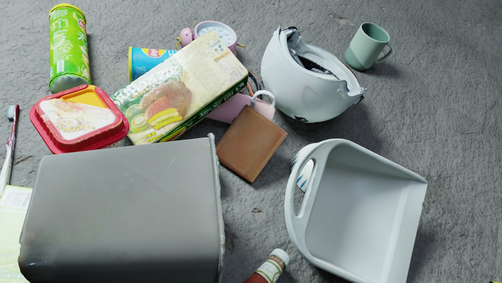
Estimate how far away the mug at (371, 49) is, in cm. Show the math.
Edge pixels: (381, 27), (355, 69)
True span across the view ≈ 13.6 cm
Span in the image = √((381 − 355)² + (69 − 27)²) = 49 px
Focal length ≈ 360 px
Depth = focal length × true span / span in the image = 360 × 13.6 / 49 = 99.9 cm
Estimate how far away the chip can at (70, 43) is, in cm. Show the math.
Edge pixels: (62, 3), (69, 88)
True span across the view ≈ 16.8 cm
Span in the image = √((69 − 62)² + (88 − 3)²) = 85 px
Depth = focal length × true span / span in the image = 360 × 16.8 / 85 = 71.2 cm
